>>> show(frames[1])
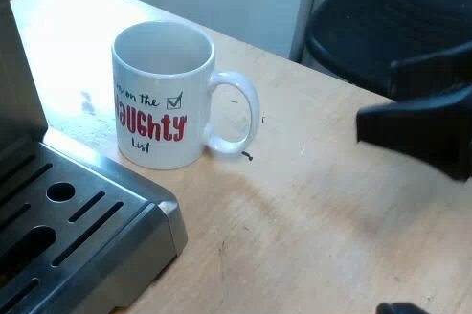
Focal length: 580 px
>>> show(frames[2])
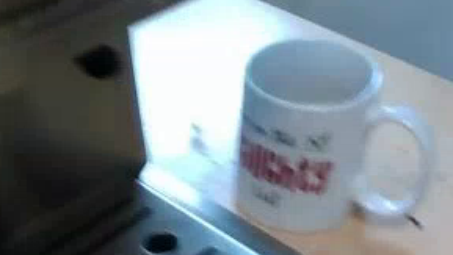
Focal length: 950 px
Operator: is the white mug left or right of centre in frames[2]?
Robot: Right
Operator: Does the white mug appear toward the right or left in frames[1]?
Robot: Left
